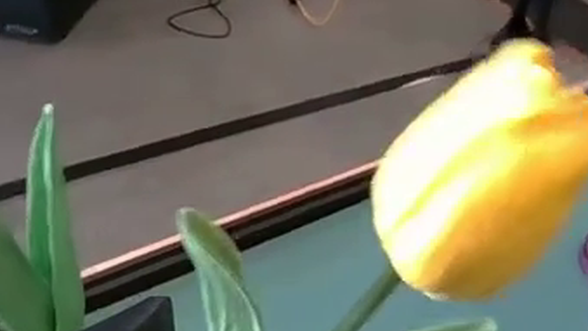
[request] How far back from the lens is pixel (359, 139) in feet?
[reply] 6.5 ft
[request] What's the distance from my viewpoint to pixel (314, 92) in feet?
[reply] 7.0 ft
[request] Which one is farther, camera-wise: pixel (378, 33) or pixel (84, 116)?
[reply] pixel (378, 33)
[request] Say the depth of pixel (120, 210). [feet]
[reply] 5.3 ft
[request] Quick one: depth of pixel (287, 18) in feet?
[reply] 8.4 ft
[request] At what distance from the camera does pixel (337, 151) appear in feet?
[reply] 6.3 ft
